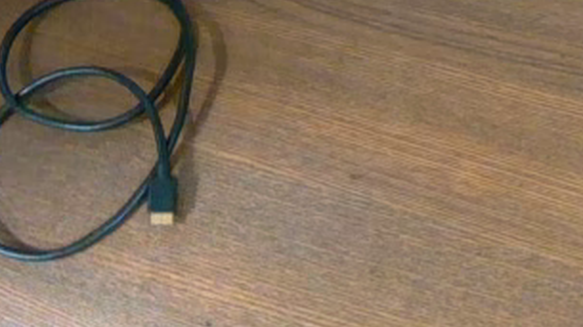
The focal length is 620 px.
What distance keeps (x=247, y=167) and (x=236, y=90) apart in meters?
0.052

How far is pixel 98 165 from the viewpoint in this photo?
0.394m

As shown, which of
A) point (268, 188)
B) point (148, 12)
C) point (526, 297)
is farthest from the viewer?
point (148, 12)

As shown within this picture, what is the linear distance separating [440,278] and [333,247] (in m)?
0.060

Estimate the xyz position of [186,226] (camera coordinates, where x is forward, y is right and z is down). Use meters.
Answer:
(0.365, -0.057, 0.036)

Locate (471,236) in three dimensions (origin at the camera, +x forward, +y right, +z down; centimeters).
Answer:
(32.5, 9.7, 3.9)

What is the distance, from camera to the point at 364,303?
326 mm

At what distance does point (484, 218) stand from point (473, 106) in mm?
69

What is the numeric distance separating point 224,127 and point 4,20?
18.1cm

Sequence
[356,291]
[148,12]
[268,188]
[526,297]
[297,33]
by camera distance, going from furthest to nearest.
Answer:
[148,12] > [297,33] > [268,188] > [356,291] > [526,297]

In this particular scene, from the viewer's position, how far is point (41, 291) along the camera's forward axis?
1.216ft

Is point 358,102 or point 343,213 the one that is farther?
point 358,102

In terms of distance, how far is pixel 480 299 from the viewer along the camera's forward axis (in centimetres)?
31.1

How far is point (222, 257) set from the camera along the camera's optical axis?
0.353 m

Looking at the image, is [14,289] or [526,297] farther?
[14,289]

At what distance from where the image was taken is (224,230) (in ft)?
1.178

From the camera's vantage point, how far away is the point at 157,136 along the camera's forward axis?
37.9 cm

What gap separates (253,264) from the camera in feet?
1.141

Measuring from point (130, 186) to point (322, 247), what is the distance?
12.1 cm

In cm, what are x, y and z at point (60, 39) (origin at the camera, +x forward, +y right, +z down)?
(43.6, -14.8, -8.1)

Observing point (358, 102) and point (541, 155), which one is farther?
point (358, 102)

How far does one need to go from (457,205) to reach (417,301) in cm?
5.7

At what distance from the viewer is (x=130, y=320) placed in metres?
0.353
